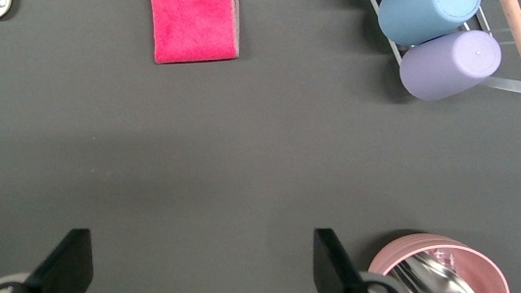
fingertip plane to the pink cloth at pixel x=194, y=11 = 38.2 centimetres
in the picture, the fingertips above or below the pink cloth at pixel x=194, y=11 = below
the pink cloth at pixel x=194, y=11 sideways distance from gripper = left by 2.2 centimetres
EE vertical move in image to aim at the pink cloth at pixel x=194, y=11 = up
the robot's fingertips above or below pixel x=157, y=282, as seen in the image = above
